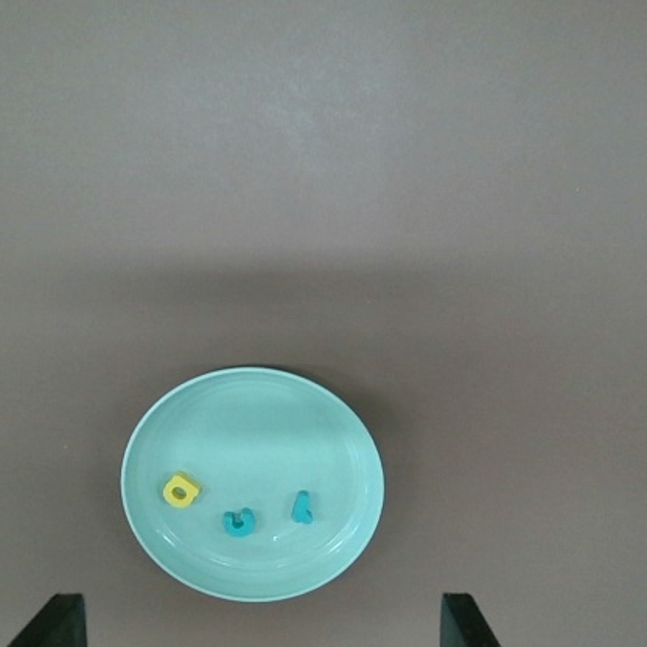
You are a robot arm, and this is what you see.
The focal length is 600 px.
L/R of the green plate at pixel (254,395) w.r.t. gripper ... Left
